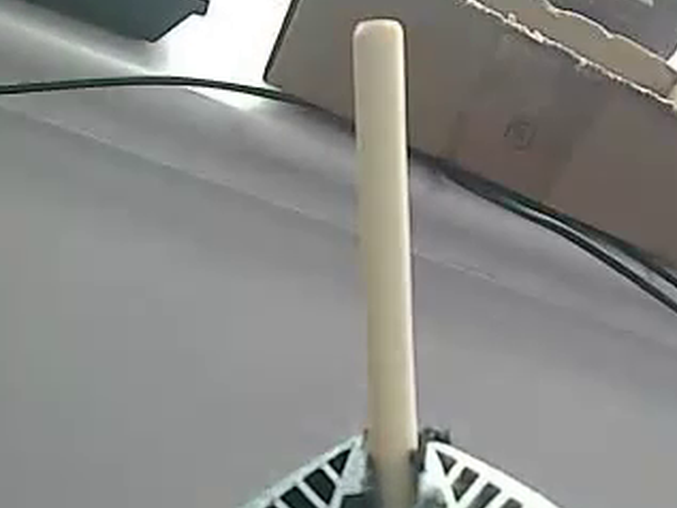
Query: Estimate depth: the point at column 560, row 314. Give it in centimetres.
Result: 38.5cm
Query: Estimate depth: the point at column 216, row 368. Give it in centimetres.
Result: 38.7cm
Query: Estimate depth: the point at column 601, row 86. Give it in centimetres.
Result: 30.3cm
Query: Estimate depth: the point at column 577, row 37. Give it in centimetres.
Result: 41.6cm
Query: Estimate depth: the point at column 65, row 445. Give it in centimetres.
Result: 39.6cm
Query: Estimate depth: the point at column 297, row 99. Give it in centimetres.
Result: 31.4cm
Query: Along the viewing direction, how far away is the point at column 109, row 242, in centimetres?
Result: 36.0cm
